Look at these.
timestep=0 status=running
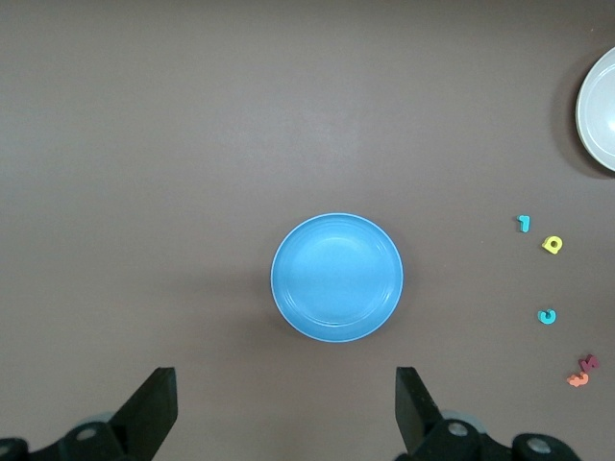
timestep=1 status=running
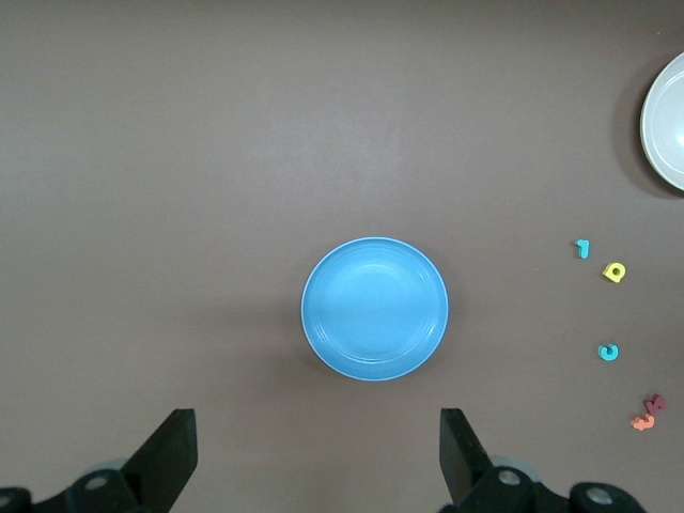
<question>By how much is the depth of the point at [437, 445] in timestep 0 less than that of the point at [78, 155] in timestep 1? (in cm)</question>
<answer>45.8 centimetres</answer>
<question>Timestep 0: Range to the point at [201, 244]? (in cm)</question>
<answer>57.5 centimetres</answer>
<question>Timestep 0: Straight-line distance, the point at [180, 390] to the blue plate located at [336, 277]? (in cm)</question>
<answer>31.4 centimetres</answer>
